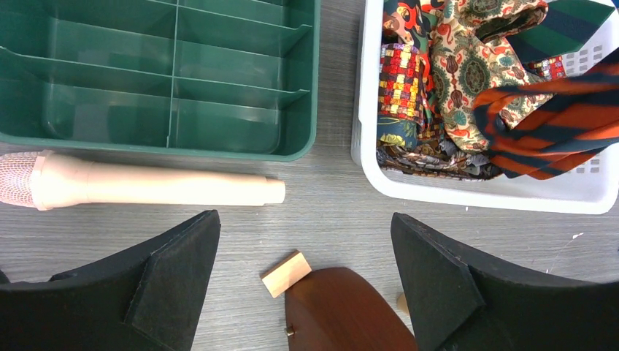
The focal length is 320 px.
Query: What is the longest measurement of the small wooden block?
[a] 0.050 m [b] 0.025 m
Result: [a]
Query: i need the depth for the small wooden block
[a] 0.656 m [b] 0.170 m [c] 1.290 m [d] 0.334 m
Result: [d]
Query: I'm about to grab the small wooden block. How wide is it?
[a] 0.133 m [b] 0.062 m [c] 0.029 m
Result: [c]
